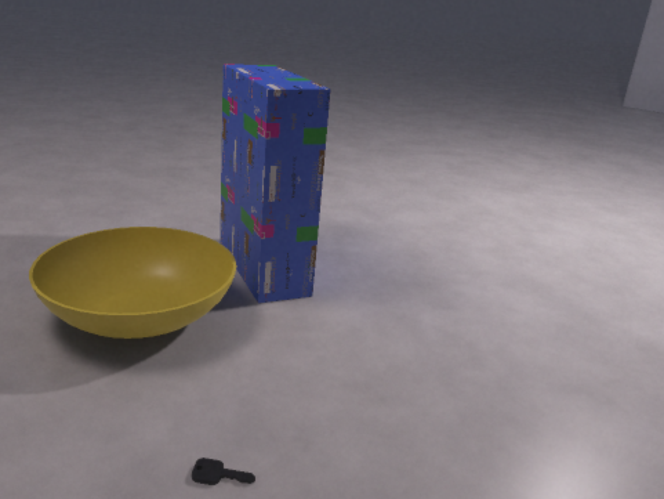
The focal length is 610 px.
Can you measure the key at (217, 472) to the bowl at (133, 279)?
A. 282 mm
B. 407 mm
A
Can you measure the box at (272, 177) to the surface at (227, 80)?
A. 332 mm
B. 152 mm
B
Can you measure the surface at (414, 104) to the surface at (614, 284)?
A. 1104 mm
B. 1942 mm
A
